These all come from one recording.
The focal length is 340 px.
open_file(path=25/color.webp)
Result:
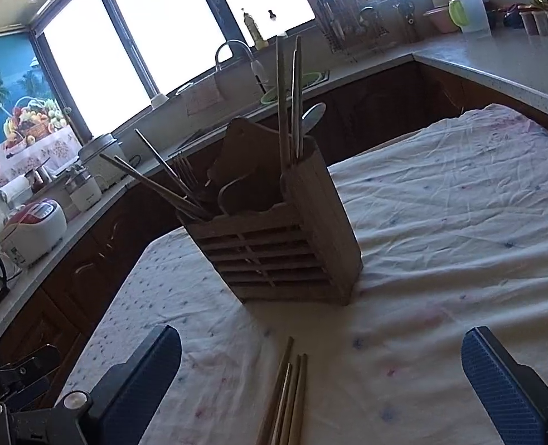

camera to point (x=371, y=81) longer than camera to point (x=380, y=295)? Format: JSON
{"answer": true}
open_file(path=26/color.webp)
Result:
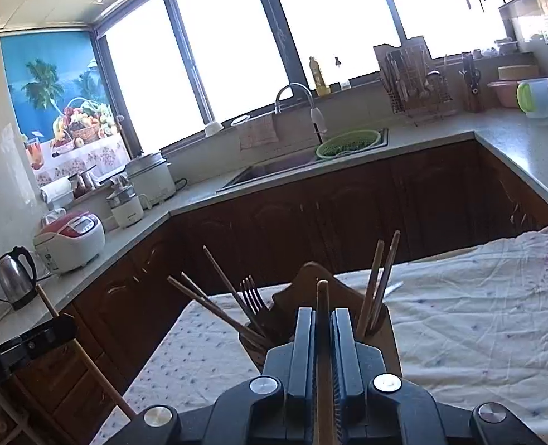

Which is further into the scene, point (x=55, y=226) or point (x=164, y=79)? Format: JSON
{"answer": "point (x=164, y=79)"}
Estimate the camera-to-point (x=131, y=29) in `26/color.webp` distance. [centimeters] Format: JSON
{"answer_cm": 210.3}
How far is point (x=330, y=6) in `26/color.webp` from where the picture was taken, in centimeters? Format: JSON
{"answer_cm": 169.7}
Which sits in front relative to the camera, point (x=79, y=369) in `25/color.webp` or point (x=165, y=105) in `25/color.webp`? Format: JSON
{"answer": "point (x=79, y=369) in `25/color.webp`"}
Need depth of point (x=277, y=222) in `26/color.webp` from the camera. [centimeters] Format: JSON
{"answer_cm": 151.0}
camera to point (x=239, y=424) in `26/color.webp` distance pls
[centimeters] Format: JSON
{"answer_cm": 6.2}
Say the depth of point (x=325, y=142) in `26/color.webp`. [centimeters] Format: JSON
{"answer_cm": 162.8}
